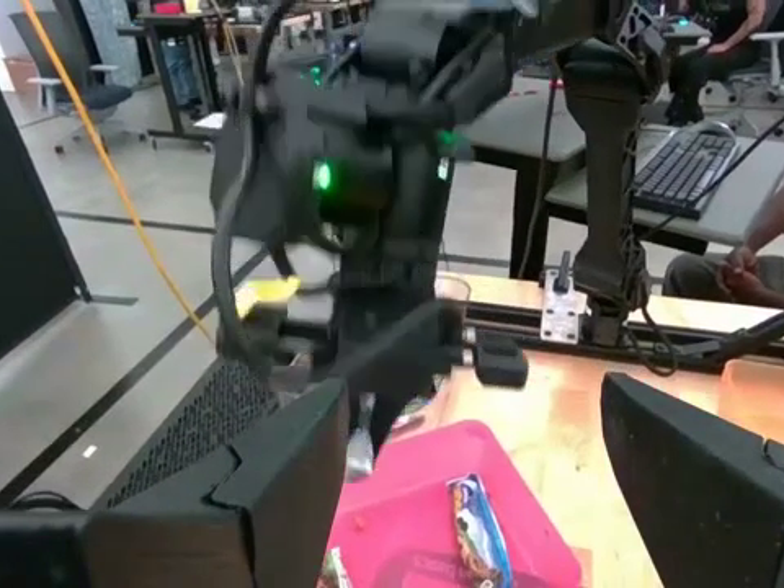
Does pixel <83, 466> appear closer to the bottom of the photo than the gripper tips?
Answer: yes
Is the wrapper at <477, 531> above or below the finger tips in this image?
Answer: below
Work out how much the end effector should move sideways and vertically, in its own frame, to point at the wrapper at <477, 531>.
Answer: right 1.5 inches and down 11.7 inches
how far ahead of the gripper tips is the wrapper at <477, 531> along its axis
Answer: about 10.7 inches
